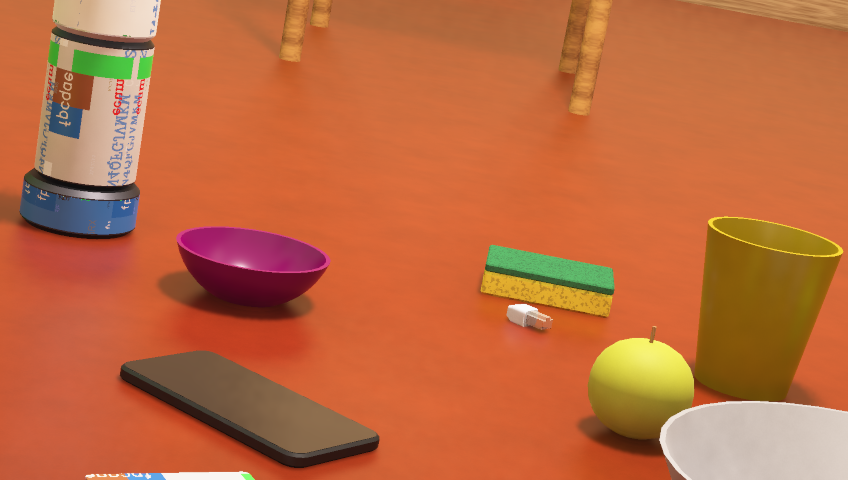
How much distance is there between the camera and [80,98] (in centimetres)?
122.8

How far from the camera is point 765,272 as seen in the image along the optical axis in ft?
3.715

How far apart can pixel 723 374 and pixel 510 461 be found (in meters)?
0.249

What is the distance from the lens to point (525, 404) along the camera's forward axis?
107.1cm

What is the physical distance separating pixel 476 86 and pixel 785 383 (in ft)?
3.882

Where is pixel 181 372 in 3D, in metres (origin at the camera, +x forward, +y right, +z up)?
(0.991, -0.139, -0.076)

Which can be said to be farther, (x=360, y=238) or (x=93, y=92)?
(x=360, y=238)

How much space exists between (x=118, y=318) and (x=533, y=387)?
0.267m

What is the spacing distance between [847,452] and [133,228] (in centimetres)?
55.3

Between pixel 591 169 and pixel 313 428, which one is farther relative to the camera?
pixel 591 169

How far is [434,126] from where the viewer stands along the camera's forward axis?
1954 mm

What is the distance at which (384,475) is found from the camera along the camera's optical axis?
917 mm

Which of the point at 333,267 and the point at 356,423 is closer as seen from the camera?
the point at 356,423

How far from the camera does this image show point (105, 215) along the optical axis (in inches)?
49.27

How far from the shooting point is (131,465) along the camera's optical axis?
870 mm

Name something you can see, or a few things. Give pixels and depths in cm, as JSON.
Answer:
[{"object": "phone", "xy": [250, 408], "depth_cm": 95.5}, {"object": "cup", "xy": [759, 304], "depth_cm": 114.0}]

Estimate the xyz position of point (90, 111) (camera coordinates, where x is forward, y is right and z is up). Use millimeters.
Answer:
(1230, -237, 91)

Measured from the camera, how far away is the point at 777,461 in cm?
100.4
